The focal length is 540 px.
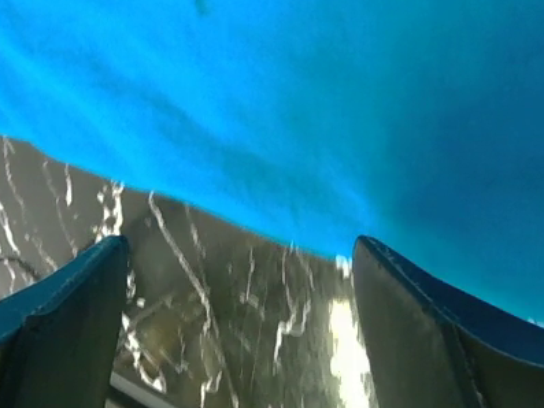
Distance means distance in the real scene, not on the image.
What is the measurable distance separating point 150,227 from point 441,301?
17.7cm

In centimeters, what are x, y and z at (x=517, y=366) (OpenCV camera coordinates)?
(2.9, 1.9, 6.5)

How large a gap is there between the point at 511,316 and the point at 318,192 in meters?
0.086

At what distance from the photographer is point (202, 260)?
0.771 feet

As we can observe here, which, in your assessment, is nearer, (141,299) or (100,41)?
(100,41)

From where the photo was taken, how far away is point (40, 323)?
0.284 ft

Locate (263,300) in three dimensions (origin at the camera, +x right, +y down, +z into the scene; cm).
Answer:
(-0.4, 3.9, 21.9)

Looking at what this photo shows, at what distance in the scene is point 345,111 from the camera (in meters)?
0.153

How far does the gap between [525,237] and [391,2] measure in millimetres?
67

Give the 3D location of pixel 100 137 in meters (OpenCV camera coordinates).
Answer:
(-0.075, -0.029, 0.230)

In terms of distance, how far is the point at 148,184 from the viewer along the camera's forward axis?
22.1cm

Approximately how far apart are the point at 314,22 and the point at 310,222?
65mm

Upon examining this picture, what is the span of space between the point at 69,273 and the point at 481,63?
104 millimetres

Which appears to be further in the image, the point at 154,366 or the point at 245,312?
the point at 154,366

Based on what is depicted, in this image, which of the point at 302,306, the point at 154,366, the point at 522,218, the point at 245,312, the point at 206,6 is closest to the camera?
the point at 522,218

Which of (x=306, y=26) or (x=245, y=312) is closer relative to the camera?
(x=306, y=26)

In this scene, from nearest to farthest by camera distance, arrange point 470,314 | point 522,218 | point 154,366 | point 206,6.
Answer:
point 470,314, point 522,218, point 206,6, point 154,366

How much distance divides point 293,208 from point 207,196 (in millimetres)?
39

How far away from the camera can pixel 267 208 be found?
0.188 m

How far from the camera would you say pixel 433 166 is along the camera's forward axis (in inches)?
5.65

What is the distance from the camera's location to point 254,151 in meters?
0.181

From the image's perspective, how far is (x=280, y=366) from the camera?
23.2 centimetres

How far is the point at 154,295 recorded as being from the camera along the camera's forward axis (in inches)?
10.84
